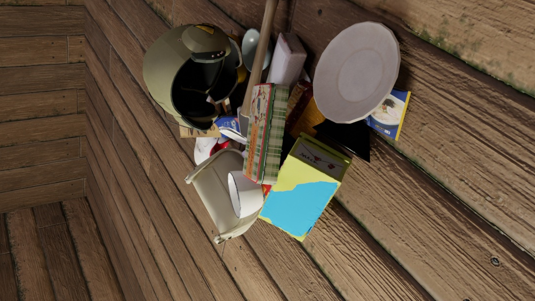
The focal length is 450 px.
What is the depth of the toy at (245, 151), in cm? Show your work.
Edge pixels: (241, 155), (282, 151)
Real size ≈ 9.8 cm
Size in pixels = √((282 − 241)² + (155 − 151)²) = 41 px
Depth = focal length × real size ÷ size in pixels = 450 × 9.8 ÷ 41 = 107.6 cm
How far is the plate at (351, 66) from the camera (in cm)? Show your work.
Edge pixels: (356, 23), (356, 121)
Real size ≈ 17.6 cm
Size in pixels = 121 − 23 = 98 px
Depth = focal length × real size ÷ size in pixels = 450 × 17.6 ÷ 98 = 80.8 cm
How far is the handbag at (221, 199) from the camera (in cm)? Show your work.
Edge pixels: (207, 158), (243, 234)
Real size ≈ 22.6 cm
Size in pixels = √((243 − 207)² + (234 − 158)²) = 84 px
Depth = focal length × real size ÷ size in pixels = 450 × 22.6 ÷ 84 = 121.1 cm
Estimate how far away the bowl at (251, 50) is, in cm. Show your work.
Edge pixels: (251, 28), (251, 72)
Real size ≈ 10.6 cm
Size in pixels = 72 − 28 = 44 px
Depth = focal length × real size ÷ size in pixels = 450 × 10.6 ÷ 44 = 108.4 cm
